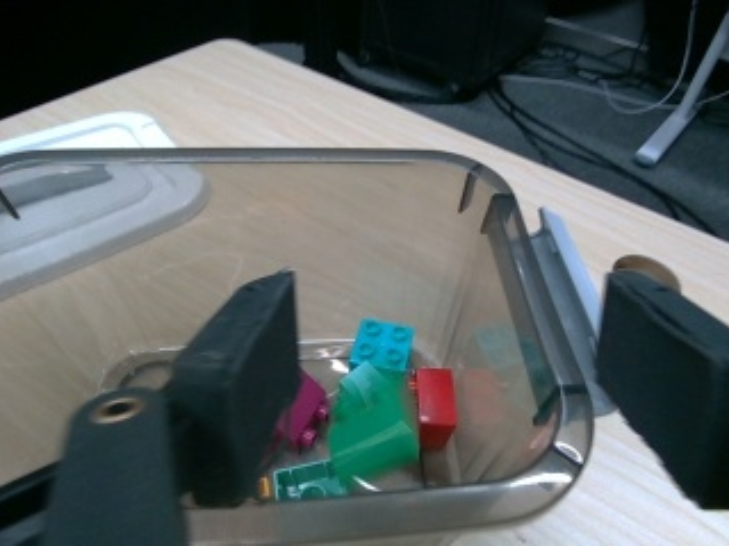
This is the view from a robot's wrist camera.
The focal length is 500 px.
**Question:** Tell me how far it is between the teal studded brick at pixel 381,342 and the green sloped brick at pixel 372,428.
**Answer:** approximately 5.8 cm

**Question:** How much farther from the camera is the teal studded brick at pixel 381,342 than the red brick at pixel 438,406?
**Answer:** approximately 3.7 cm

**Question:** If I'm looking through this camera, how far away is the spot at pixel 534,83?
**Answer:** approximately 189.4 cm

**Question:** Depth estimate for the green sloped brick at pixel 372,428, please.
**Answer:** approximately 23.8 cm

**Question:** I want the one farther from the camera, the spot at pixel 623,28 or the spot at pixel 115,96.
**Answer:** the spot at pixel 623,28

